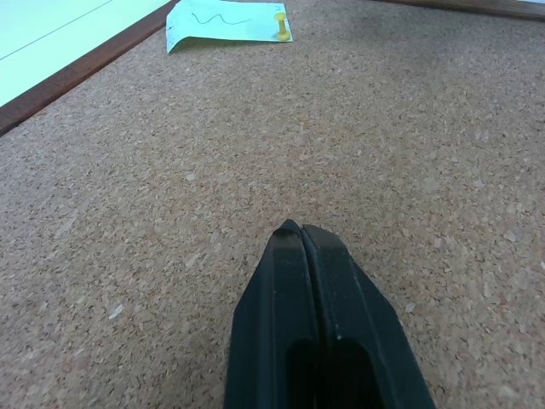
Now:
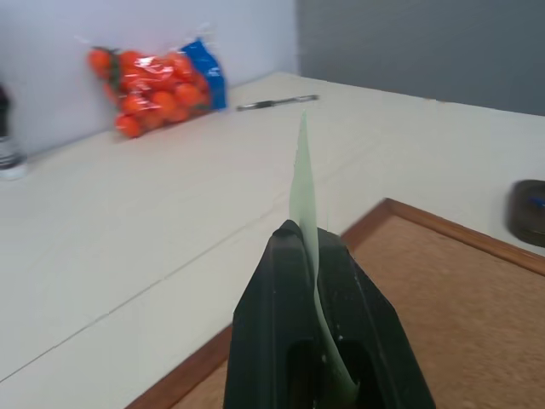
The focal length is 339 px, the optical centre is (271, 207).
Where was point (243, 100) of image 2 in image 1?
out of view
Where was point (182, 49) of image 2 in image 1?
out of view
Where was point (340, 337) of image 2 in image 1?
on the gripper
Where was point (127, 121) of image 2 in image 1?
out of view
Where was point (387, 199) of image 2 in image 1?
out of view
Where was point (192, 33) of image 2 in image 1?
out of view
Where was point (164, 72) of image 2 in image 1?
out of view
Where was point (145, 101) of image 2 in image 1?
out of view
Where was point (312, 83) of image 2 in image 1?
out of view
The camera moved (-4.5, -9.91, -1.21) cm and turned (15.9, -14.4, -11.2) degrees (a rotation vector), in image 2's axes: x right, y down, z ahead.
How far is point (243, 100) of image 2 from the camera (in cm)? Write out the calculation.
In image 1: out of view, so can't triangulate
Estimated depth ≈ 64.3 cm
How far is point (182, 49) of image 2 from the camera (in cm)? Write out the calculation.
In image 1: out of view, so can't triangulate
Estimated depth ≈ 56.4 cm
